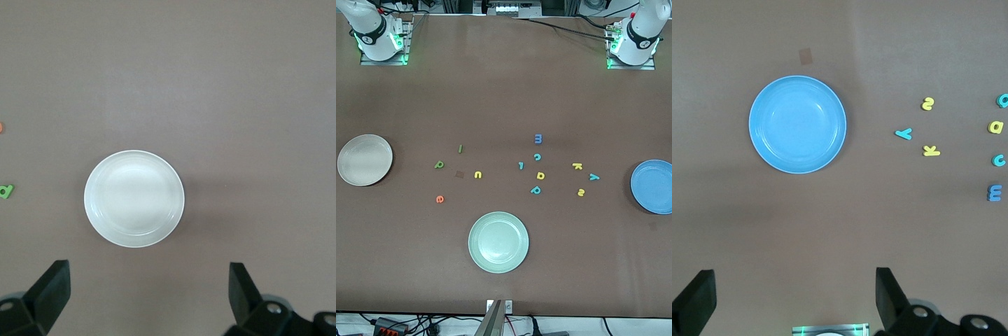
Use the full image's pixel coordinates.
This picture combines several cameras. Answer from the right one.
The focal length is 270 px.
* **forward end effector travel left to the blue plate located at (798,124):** 41.5 cm
